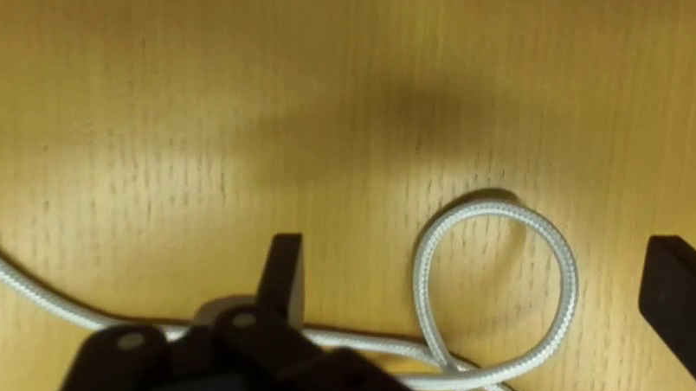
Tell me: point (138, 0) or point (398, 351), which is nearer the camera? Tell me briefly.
Should be point (138, 0).
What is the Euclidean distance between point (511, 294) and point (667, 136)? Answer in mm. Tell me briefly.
About 90 millimetres, straight-line.
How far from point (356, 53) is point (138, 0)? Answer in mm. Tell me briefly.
Roughly 82 millimetres in a straight line.
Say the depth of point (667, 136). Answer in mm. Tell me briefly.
Roughly 256 millimetres.
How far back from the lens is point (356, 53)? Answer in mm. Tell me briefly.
240 millimetres.
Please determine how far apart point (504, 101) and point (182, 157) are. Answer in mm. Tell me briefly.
My estimate is 127 millimetres.
